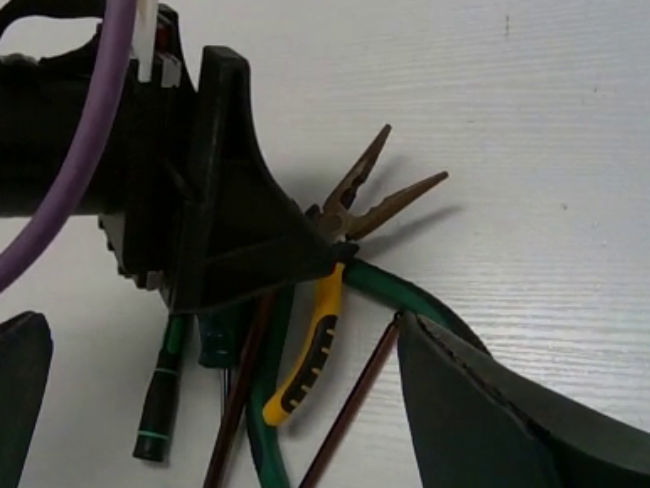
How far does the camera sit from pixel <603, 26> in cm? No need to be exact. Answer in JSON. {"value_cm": 36}
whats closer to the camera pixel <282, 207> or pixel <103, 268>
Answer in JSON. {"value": "pixel <282, 207>"}
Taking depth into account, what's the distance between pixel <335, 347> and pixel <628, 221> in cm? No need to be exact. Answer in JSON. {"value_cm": 15}
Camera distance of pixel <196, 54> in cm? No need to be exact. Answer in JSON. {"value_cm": 45}
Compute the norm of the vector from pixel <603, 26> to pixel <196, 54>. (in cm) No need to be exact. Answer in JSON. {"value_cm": 25}
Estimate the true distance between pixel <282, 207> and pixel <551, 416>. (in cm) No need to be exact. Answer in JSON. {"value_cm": 19}
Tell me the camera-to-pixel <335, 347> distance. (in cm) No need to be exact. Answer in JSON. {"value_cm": 34}
